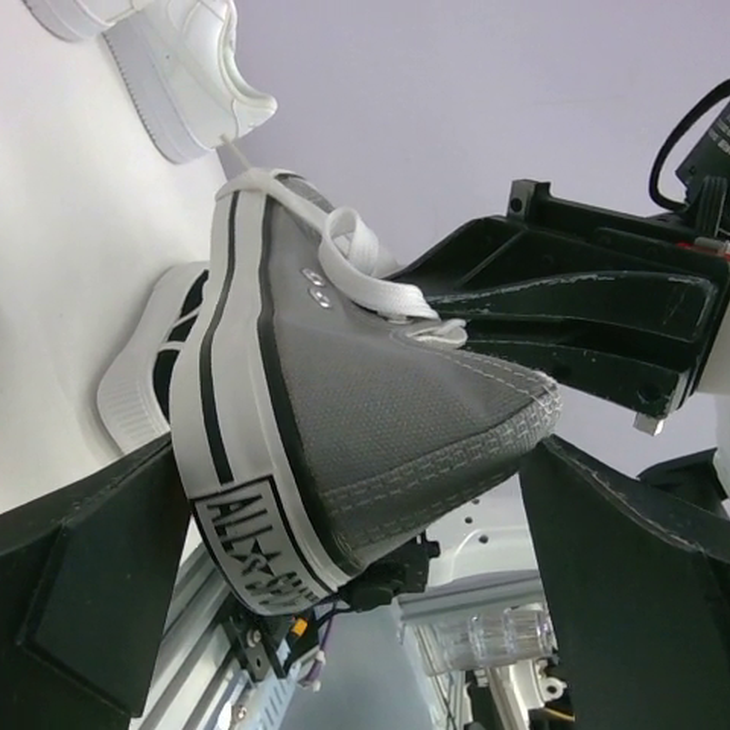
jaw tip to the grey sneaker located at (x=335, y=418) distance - 1 in
